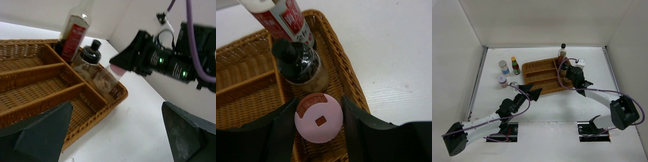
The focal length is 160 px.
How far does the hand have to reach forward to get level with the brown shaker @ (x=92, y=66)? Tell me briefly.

Still 251 mm.

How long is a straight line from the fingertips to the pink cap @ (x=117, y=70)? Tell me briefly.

Close to 271 mm.

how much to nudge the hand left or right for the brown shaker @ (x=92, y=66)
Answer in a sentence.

That's 78 mm left.

